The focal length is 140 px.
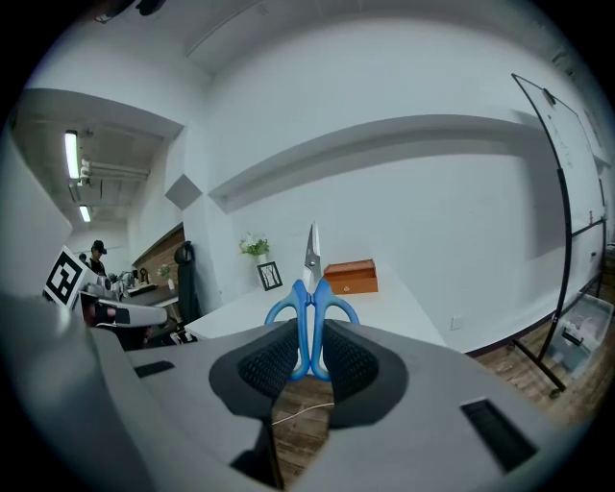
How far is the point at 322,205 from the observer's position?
88.1 cm

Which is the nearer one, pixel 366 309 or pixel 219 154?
pixel 366 309

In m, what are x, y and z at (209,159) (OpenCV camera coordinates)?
(-0.846, -0.733, 0.993)

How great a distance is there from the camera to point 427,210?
678 mm

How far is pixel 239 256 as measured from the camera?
3.800ft

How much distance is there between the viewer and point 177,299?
1.176 meters

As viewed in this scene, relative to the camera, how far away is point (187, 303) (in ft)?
3.106

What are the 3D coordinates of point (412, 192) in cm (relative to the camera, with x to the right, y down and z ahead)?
(59.5, -30.2, 69.6)

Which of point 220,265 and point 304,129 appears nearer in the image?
point 304,129

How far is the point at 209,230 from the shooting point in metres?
1.011

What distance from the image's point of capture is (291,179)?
93.5 centimetres

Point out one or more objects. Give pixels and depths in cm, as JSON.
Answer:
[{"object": "scissors", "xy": [310, 287], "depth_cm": 12.2}]

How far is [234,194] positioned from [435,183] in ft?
4.736

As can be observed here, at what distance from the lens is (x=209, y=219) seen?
1027mm

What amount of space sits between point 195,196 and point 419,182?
162.9cm

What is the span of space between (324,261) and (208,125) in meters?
1.639

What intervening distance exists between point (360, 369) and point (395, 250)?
842 millimetres

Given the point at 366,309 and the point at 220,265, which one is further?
the point at 220,265
